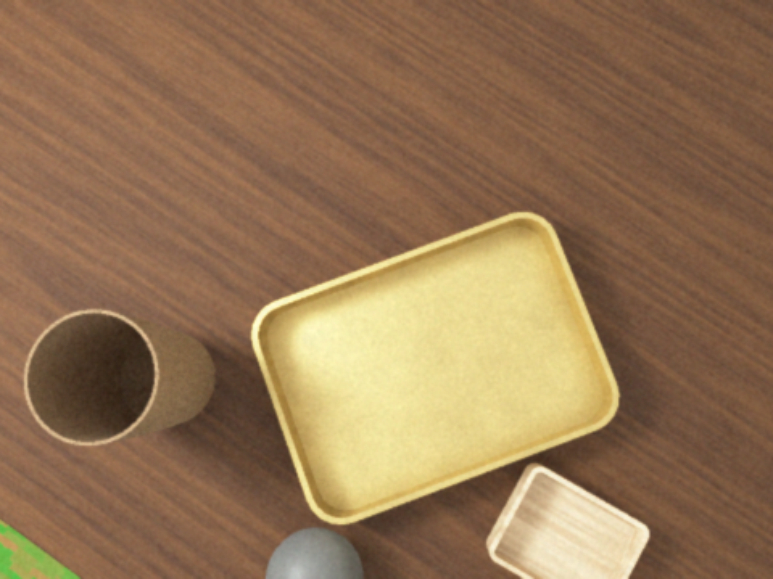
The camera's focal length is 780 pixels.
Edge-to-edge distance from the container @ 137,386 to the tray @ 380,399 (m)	0.028 metres
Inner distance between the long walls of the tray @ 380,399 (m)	0.116 metres
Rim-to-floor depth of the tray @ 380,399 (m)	0.024 metres
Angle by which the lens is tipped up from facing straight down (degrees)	7°
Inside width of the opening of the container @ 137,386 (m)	0.056 metres
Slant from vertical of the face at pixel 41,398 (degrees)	0°
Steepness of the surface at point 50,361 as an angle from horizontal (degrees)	89°
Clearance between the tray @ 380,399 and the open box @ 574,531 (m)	0.008 metres
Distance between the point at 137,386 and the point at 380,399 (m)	0.135 metres
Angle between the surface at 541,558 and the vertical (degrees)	90°
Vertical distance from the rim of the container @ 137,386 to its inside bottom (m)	0.096 metres
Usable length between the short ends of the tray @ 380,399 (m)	0.166 metres
